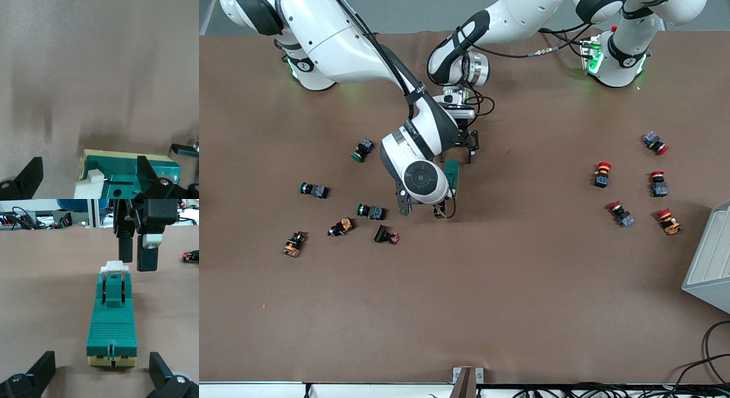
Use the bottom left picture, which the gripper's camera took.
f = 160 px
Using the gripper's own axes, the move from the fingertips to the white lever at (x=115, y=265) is 1 inch right, 4 inches up and 3 inches forward.
